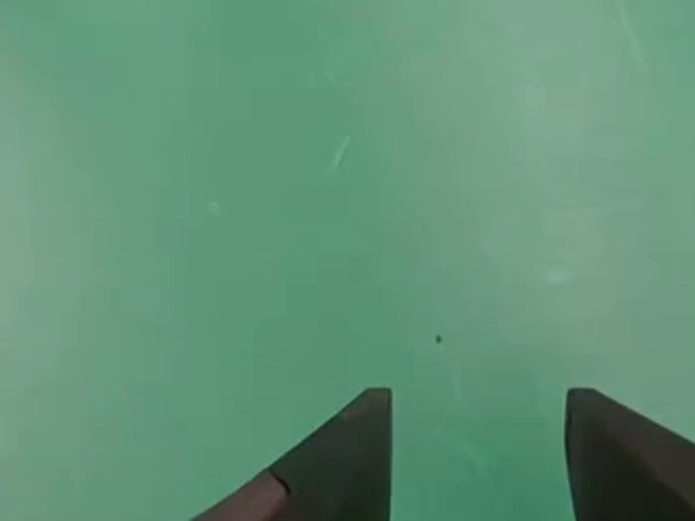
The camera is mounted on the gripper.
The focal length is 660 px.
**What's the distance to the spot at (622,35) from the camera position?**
About 21.4cm from the camera.

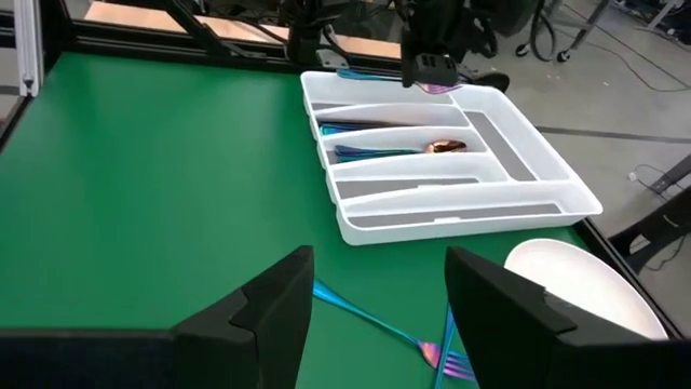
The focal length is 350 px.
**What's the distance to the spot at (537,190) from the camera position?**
About 49.7cm from the camera.

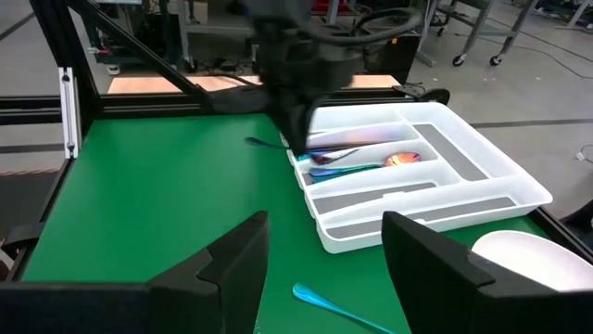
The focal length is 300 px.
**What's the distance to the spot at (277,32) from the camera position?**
About 30.4cm from the camera.

